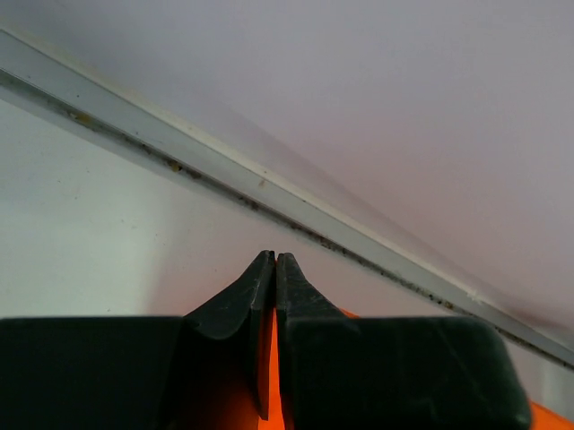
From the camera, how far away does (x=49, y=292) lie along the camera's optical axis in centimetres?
18.6

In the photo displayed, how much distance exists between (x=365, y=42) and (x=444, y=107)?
4.7 centimetres

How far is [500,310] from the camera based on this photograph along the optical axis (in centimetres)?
48.3

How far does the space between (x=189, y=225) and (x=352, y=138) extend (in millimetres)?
119

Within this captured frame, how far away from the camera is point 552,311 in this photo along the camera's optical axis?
0.424 metres

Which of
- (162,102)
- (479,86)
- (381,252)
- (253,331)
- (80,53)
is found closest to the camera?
(253,331)

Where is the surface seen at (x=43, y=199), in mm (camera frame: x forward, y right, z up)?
(188, -133, 11)

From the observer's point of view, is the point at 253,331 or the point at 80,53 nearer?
the point at 253,331

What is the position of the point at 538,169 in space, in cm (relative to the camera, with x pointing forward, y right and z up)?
(17.5, 12.5, 2.5)

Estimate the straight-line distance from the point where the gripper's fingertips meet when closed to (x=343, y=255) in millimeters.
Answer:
183

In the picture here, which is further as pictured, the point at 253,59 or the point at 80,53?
the point at 80,53

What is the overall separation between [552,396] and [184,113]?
64.0 centimetres

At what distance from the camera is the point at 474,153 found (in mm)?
177

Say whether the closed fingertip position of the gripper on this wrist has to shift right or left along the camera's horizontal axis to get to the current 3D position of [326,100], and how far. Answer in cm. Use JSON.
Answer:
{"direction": "right", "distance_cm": 2.4}

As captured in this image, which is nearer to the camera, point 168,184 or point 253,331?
point 253,331

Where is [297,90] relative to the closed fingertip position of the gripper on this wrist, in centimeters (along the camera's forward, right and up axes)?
(2.0, 1.0, 7.9)

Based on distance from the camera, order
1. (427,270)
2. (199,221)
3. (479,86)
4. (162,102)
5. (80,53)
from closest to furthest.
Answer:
(479,86)
(80,53)
(162,102)
(199,221)
(427,270)

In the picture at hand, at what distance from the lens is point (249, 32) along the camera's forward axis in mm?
143

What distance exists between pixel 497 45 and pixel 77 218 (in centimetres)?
21.4

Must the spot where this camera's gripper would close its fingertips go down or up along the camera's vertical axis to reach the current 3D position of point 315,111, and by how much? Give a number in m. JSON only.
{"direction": "up", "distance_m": 0.072}

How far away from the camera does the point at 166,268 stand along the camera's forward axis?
0.222m

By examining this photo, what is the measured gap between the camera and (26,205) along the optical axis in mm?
184

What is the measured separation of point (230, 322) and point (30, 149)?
0.179 meters

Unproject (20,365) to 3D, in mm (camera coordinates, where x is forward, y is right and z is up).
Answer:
(31, -24, -13)

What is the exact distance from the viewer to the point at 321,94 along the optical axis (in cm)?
16.8

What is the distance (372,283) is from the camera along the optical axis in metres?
0.327

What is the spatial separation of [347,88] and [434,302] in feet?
1.005
